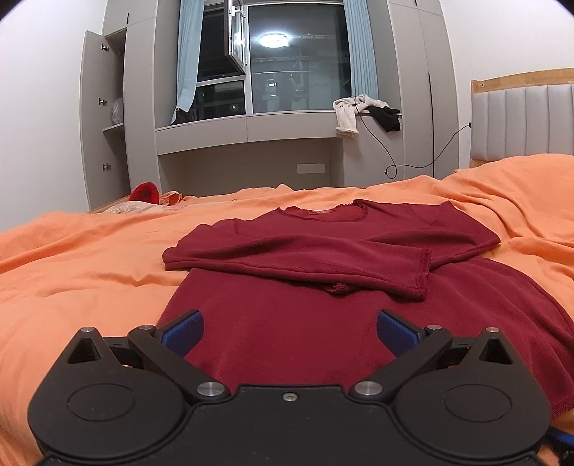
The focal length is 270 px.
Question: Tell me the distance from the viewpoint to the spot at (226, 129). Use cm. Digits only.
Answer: 175

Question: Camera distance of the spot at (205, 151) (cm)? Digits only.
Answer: 226

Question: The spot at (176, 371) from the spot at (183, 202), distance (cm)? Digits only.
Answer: 136

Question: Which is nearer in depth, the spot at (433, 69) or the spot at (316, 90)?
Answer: spot at (433, 69)

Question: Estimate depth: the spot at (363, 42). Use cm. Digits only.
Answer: 189

